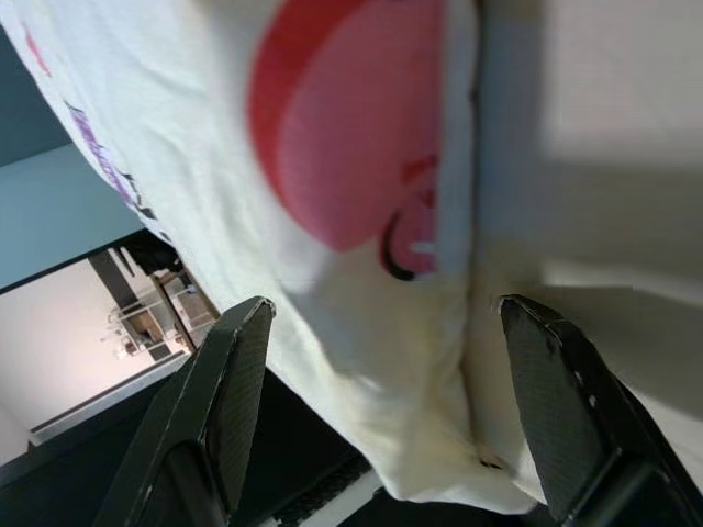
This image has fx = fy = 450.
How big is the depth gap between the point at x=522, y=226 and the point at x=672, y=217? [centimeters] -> 2.4 cm.
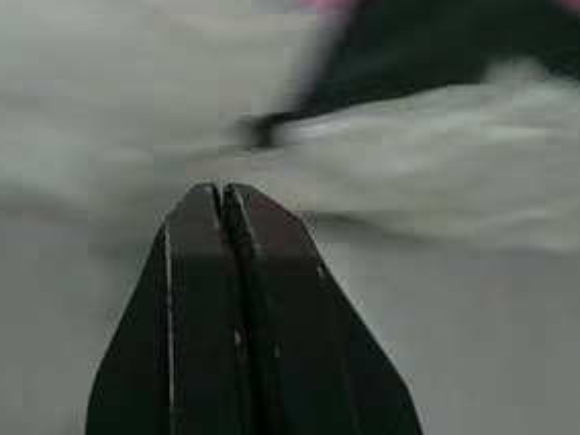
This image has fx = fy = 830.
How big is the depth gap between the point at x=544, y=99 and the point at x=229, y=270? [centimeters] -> 24.4 cm.
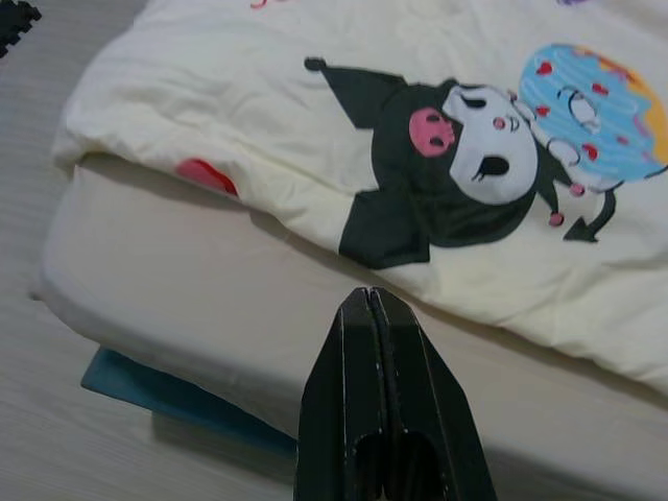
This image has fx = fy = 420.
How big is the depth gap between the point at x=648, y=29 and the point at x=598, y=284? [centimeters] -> 11.1 cm.
